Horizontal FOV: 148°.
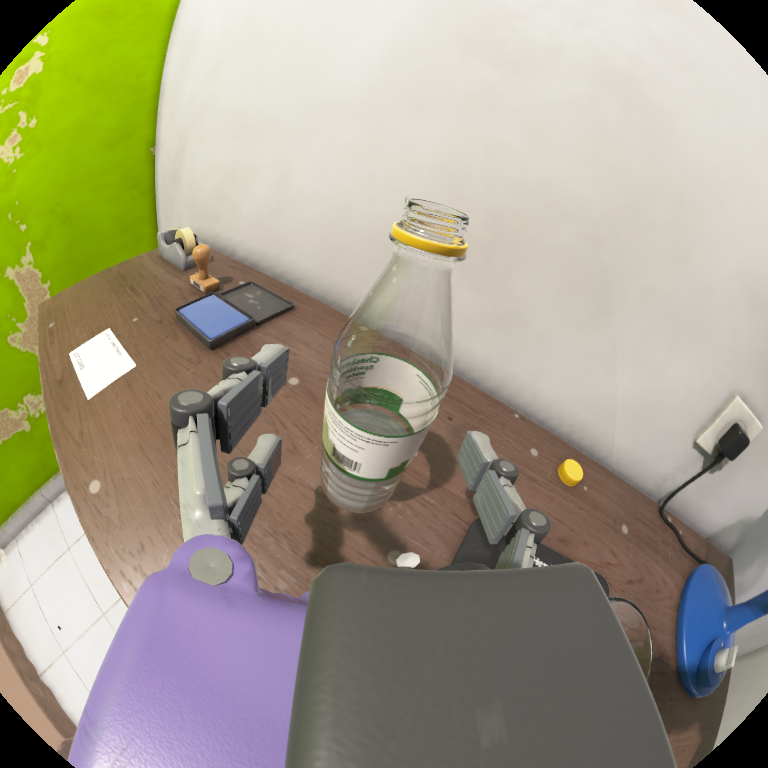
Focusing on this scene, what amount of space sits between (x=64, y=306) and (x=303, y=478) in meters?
0.58

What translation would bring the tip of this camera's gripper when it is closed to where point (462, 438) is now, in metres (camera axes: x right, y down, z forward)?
(0.088, 0.028, 0.151)

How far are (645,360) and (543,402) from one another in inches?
5.64

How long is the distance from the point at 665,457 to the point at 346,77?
2.139 feet

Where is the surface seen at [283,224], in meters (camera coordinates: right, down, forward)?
(-0.165, -0.262, 0.420)

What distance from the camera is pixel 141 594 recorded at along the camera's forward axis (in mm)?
25

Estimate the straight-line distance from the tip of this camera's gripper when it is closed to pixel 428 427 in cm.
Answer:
3.0

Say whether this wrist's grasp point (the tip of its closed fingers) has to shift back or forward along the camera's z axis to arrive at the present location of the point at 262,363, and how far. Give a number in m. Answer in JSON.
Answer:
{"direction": "back", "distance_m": 0.034}

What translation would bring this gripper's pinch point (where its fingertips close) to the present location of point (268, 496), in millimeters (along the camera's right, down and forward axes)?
(-87, 61, 63)

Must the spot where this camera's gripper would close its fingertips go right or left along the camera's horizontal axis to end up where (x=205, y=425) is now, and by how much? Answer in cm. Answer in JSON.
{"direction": "left", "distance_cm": 4.3}

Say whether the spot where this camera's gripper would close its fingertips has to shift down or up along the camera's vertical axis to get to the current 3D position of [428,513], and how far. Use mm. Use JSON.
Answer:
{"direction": "down", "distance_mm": 80}

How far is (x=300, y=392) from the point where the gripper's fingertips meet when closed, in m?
0.17

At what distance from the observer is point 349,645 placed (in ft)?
0.05

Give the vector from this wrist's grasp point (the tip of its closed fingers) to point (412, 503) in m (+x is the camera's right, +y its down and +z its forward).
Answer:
(0.029, 0.072, 0.086)

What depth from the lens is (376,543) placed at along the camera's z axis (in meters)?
0.21

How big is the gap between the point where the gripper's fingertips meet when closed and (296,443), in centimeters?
13.1

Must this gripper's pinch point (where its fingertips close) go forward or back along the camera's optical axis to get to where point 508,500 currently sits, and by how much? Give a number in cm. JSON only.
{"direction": "back", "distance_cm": 4.1}

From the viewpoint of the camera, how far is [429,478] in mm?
259

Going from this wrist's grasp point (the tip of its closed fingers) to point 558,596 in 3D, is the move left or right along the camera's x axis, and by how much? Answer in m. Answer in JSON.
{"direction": "right", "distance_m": 0.022}

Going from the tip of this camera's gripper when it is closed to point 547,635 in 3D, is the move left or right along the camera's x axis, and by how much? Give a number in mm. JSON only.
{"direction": "right", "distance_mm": 19}
